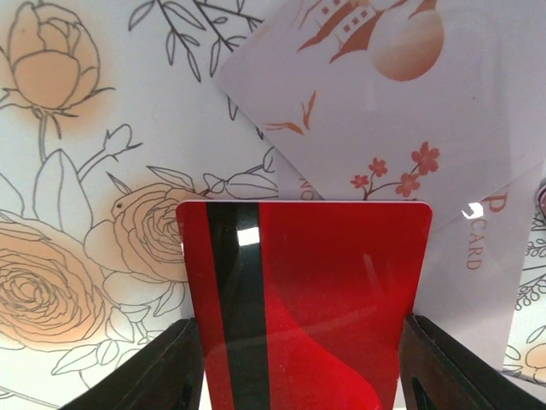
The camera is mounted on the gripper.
> If this photo is mirrored horizontally, which side of the red card near (303, 268) will the pale VIP card near (413, 97) be on, left or right?
left
> If you traced a finger across the picture starting from its left side, would it hit the red card near (303, 268) after the pale VIP card near (413, 97)?
no
